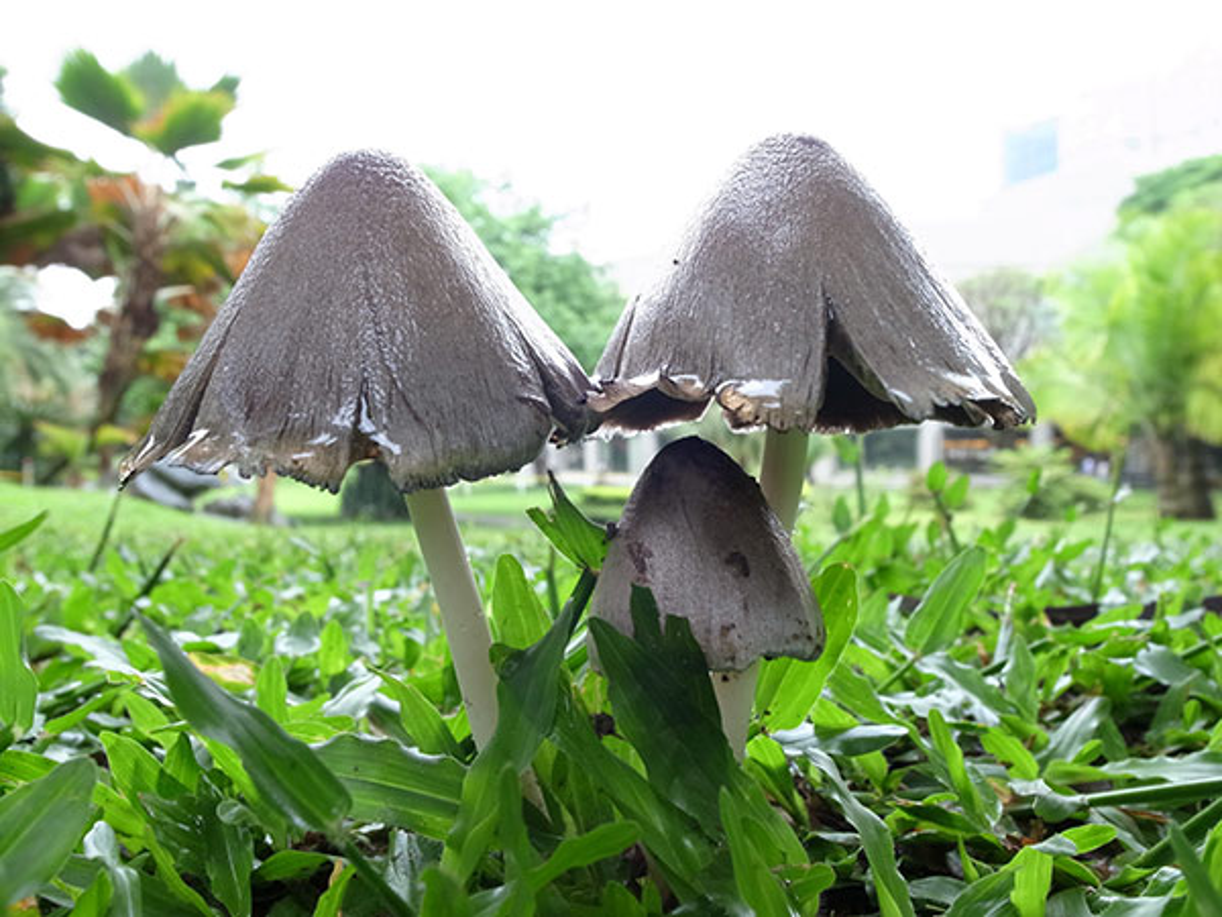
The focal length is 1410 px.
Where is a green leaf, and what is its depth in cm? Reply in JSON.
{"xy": [512, 734], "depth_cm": 20.5}
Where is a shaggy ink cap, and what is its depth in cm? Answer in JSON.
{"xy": [377, 371], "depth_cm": 19.5}
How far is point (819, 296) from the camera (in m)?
0.20
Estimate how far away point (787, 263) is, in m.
0.21
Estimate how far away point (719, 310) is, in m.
0.20
